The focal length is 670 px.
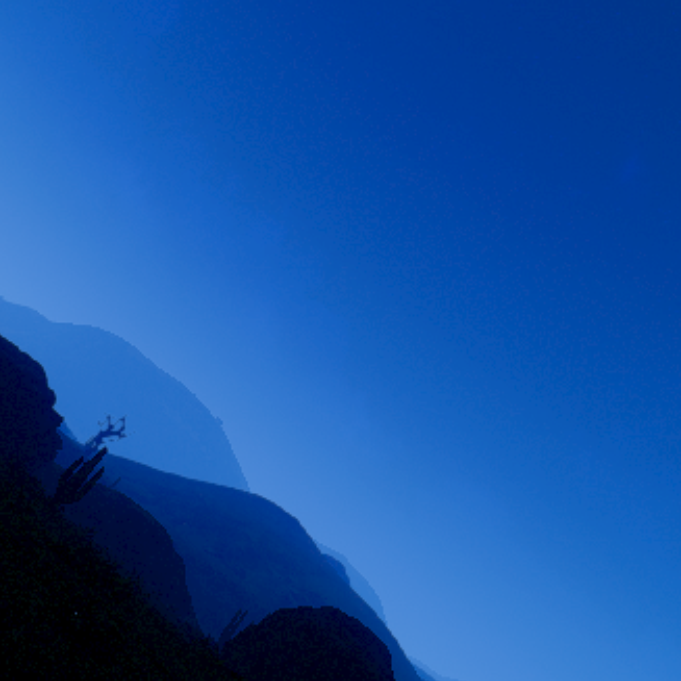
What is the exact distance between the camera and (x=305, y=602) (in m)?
83.3

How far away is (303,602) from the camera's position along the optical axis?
82822 mm

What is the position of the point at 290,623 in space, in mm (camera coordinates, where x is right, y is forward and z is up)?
(-2085, 26457, -9890)

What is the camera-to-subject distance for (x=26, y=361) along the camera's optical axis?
132 ft

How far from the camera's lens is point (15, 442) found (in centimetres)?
3818

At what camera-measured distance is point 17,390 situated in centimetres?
3694

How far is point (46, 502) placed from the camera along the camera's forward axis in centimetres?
2563

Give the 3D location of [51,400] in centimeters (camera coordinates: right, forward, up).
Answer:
(-1752, 3943, -349)

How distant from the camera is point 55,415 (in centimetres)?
4286

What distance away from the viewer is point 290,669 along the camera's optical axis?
79.2 feet

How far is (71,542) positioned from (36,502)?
519cm

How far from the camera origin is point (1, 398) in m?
35.7

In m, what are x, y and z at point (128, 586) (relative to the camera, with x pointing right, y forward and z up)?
(-4.44, 14.31, -4.86)
